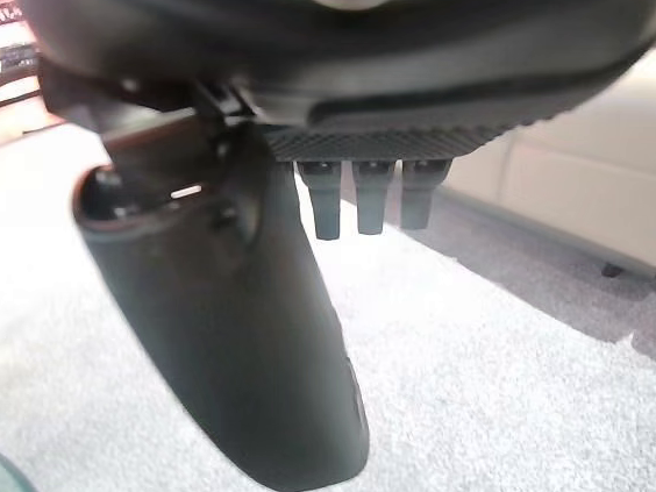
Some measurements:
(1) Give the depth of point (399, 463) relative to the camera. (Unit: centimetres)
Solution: 45.1 centimetres
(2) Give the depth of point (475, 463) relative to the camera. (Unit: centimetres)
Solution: 43.3 centimetres
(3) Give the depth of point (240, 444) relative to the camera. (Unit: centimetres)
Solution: 7.7 centimetres
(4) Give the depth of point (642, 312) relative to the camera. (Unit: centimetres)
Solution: 55.2 centimetres
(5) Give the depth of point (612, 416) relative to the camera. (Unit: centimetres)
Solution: 44.2 centimetres
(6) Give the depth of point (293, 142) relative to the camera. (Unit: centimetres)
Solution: 7.1 centimetres
